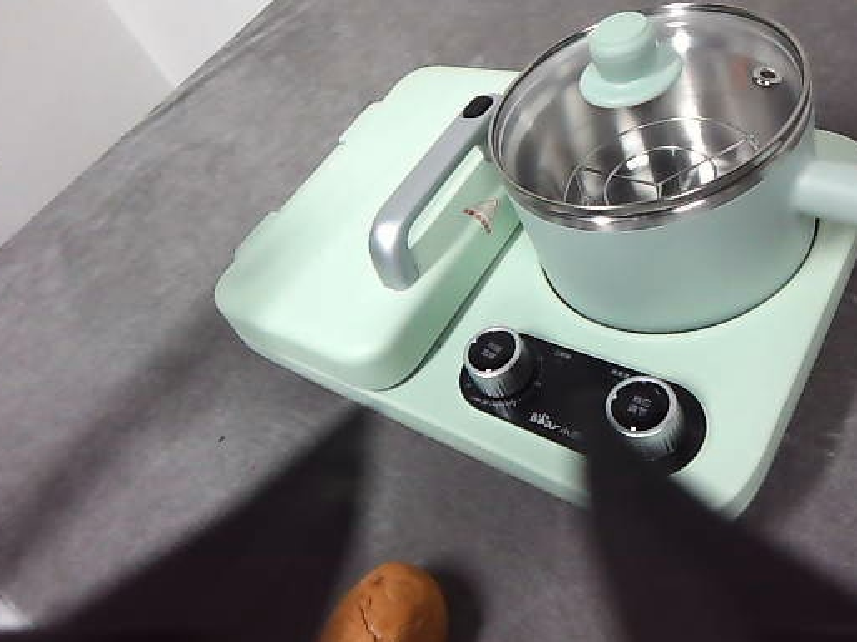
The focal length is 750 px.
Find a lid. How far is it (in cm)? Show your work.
Location: (651, 115)
Opposite edges: (496, 162), (806, 65)
Apparent span = √((806 − 496)² + (162 − 65)²) = 325 px
Actual span ≈ 15.3 cm
Depth = focal length × actual span / apparent span = 750 × 15.3 / 325 = 35.3 cm
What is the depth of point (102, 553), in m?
0.49
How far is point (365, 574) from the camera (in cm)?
41.5
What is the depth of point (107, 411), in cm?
58.5
